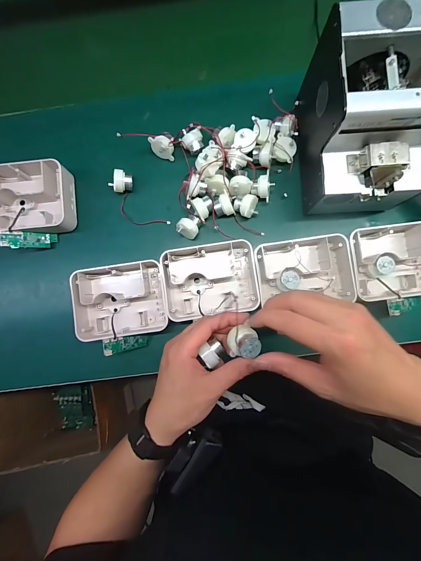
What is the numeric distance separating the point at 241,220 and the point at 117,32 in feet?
2.051

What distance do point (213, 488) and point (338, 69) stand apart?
0.594m

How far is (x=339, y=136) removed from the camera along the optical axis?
0.327 metres

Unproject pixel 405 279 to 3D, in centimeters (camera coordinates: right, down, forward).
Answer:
(27.9, -0.2, 38.0)

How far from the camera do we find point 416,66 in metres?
0.309

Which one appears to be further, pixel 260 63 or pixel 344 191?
pixel 260 63

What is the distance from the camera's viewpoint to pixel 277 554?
1.299 feet

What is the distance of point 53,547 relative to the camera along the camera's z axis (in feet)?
0.986

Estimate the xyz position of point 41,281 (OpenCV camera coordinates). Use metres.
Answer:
(-0.264, 0.001, 0.416)

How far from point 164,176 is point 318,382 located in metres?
0.359

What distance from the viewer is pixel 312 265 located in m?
0.395

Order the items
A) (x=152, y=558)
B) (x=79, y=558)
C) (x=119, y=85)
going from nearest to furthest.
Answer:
1. (x=79, y=558)
2. (x=152, y=558)
3. (x=119, y=85)

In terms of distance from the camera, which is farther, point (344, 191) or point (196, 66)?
point (196, 66)

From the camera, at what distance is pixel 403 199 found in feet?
1.175

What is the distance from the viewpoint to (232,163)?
1.276ft

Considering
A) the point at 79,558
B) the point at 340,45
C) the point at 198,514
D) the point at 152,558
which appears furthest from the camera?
the point at 198,514

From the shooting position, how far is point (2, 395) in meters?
0.822

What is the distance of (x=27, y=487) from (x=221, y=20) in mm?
1765

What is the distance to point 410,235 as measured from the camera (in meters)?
0.381

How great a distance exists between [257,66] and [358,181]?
675 millimetres

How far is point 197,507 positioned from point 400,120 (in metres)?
0.582

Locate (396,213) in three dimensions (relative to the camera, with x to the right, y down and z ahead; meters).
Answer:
(0.287, -0.103, 0.410)

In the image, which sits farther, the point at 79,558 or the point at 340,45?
the point at 79,558
